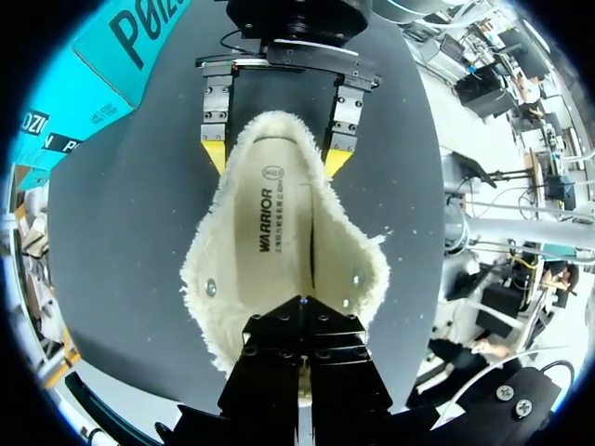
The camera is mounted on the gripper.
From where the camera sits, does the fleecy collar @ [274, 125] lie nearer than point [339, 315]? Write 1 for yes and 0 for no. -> 0
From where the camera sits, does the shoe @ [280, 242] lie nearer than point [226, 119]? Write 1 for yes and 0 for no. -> 0
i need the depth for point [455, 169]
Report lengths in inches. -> 29.9 inches
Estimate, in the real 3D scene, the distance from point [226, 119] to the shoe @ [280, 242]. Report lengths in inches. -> 4.1 inches
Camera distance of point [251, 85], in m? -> 0.165 meters
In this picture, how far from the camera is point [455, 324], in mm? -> 1293 millimeters
